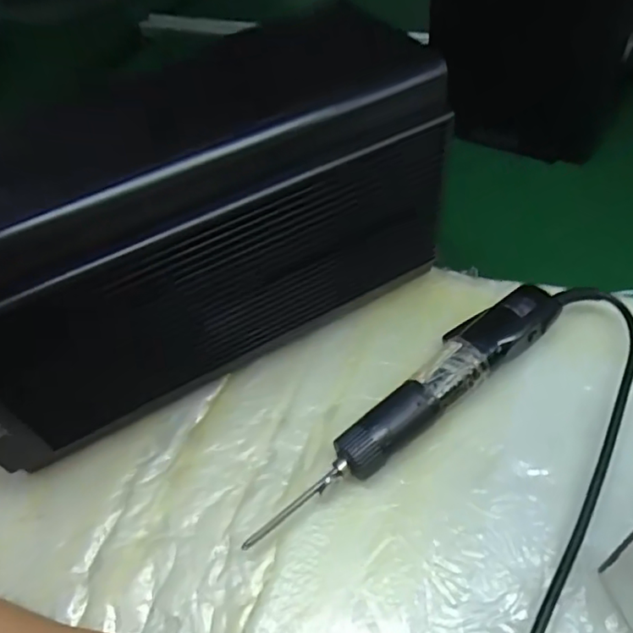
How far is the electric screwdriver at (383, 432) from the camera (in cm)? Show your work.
Opposite edges: (241, 545), (548, 293)
Physical size across the line of sight ≈ 27.6 cm
Size in the image = √((548 − 241)² + (545 − 293)²) = 397 px
Focal length ≈ 560 px
Depth = focal length × physical size / size in the image = 560 × 27.6 / 397 = 38.9 cm
